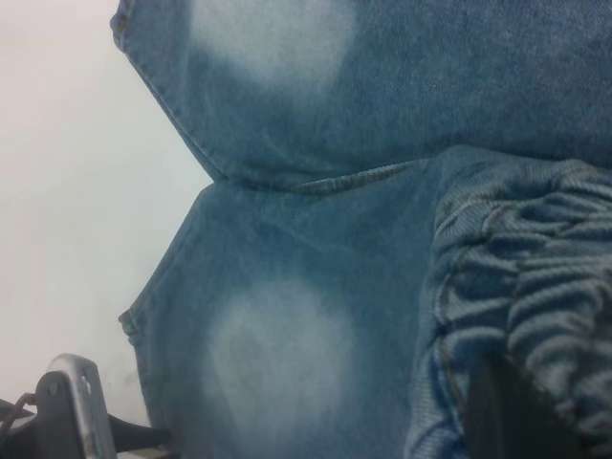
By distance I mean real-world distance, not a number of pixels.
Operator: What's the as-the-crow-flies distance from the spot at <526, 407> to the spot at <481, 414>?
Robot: 8 mm
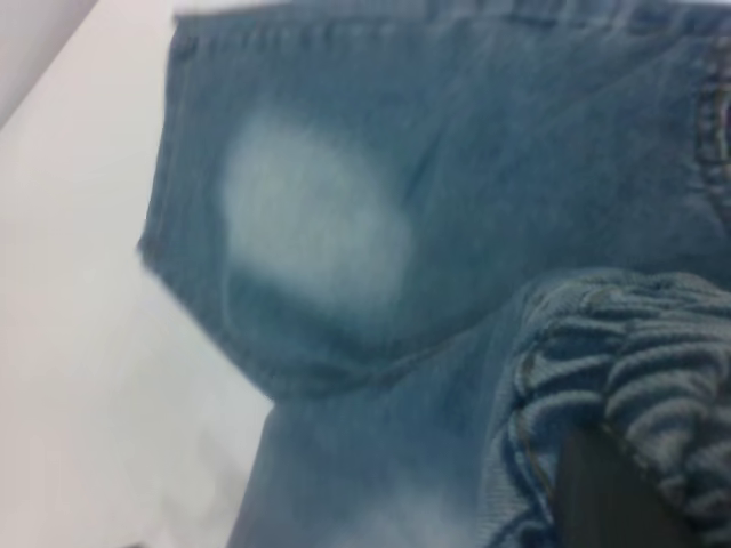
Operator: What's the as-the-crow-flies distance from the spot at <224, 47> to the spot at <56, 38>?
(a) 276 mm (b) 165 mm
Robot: a
